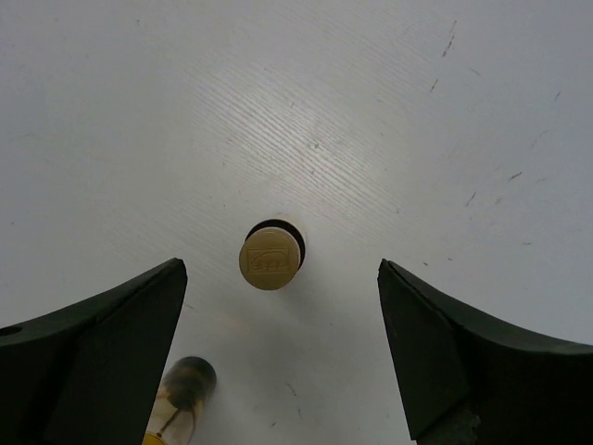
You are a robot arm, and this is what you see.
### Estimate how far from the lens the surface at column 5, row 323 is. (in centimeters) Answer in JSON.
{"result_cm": 31.7}

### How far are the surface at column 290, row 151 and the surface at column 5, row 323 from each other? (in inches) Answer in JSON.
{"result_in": 11.6}

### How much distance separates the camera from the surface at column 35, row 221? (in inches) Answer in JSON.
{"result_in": 12.4}

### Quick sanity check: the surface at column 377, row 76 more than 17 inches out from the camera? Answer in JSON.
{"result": false}

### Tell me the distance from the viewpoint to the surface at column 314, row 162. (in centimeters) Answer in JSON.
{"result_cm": 31.4}

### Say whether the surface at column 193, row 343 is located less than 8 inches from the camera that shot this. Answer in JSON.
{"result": false}

